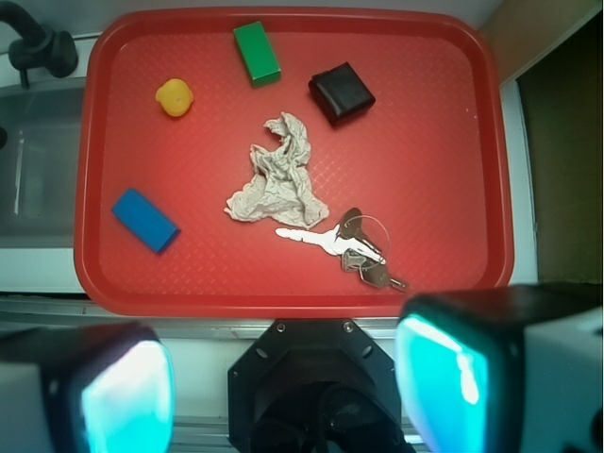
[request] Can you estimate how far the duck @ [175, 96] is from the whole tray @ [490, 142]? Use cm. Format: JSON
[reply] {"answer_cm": 30.2}
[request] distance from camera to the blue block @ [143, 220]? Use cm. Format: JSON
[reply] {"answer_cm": 27.6}
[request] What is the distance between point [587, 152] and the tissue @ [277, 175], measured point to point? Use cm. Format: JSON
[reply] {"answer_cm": 26.7}
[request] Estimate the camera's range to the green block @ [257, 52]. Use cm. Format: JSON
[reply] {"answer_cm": 29.1}
